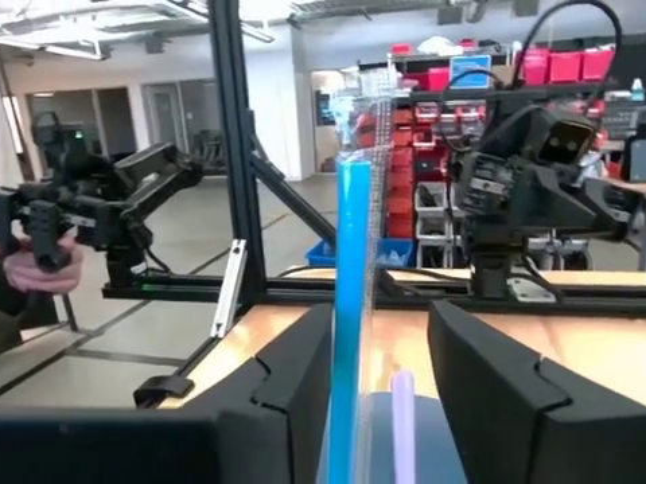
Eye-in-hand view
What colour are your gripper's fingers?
Your gripper's fingers are black.

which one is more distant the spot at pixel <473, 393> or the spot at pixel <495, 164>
The spot at pixel <495, 164>

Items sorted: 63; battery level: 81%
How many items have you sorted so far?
63 items

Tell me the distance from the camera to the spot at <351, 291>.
10 cm

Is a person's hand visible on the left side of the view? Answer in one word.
Yes

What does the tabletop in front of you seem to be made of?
The tabletop seems to be made of wood.

